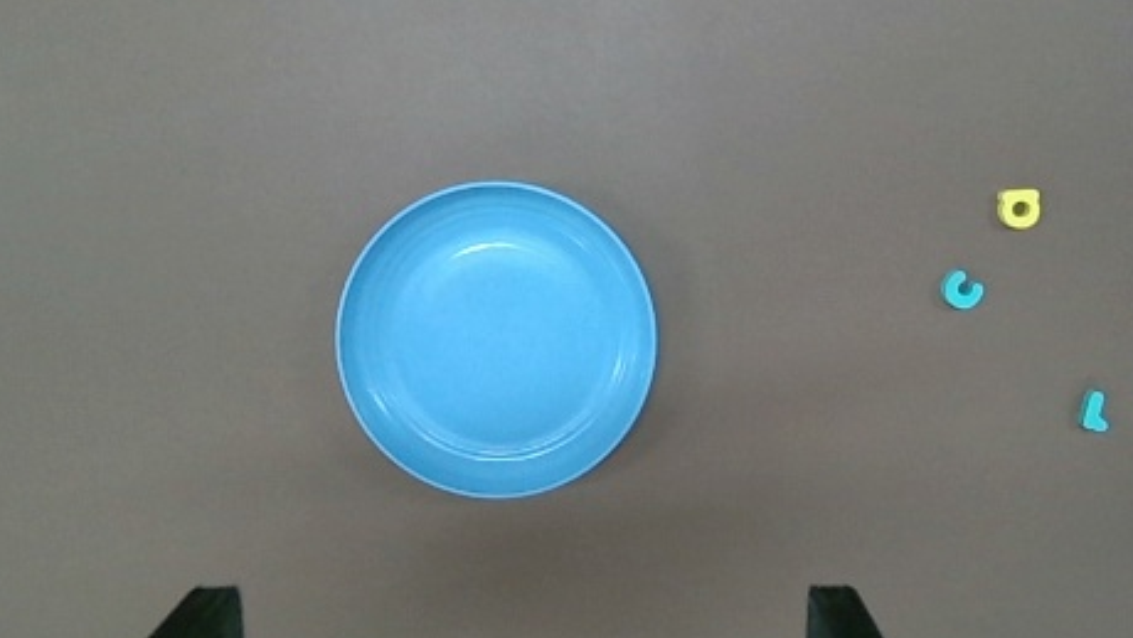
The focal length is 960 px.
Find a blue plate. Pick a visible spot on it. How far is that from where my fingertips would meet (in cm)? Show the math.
Where the fingertips would meet: pixel (529, 605), depth ≈ 16.4 cm
Blue plate: pixel (496, 331), depth ≈ 60.8 cm
Forward = object depth - fingertip depth = 60.8 - 16.4 = 44.4 cm
Right of the fingertips ≈ -4.9 cm
Down from the fingertips ≈ -0.7 cm
Straight-line distance = sqrt(forward^2 + right^2 + down^2) = sqrt(44.4^2 + (-4.9)^2 + (-0.7)^2) = 44.7 cm
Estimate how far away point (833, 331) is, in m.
0.619
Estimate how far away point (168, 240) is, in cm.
60.3
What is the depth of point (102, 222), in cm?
60.1
